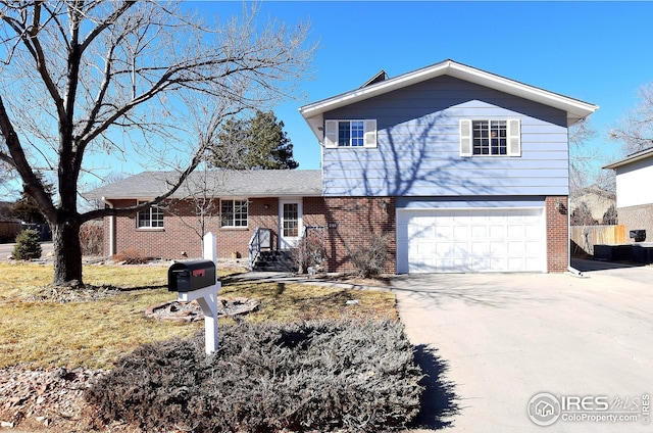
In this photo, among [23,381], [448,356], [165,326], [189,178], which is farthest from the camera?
[189,178]

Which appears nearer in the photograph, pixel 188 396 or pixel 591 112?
pixel 188 396

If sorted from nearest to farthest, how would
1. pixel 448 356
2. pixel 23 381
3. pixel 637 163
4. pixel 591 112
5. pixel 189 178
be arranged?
pixel 23 381, pixel 448 356, pixel 591 112, pixel 189 178, pixel 637 163

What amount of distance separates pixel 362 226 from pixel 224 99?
5.49m

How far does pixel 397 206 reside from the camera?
41.7 ft

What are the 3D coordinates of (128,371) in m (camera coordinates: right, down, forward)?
(-1.83, 1.43, 3.72)

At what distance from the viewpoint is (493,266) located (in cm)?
1270

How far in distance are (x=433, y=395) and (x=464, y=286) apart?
670 centimetres

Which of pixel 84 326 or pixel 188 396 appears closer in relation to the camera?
pixel 188 396

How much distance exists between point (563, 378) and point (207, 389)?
12.6 ft

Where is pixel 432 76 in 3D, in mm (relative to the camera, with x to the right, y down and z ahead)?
(3311, -4399, 12617)

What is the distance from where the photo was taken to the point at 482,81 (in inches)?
492

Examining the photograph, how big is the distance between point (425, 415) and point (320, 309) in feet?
13.1

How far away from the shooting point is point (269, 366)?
3713 mm

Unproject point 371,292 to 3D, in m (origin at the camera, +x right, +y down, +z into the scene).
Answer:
(1.05, 1.76, 9.30)

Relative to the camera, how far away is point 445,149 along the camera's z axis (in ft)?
41.7

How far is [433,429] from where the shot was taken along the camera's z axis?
342 centimetres

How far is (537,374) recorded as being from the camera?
462cm

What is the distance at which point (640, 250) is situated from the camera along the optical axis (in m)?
15.5

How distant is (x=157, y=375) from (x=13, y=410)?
1.33m

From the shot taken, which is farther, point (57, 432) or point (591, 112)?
point (591, 112)

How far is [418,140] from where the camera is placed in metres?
12.7

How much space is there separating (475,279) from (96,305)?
31.1ft
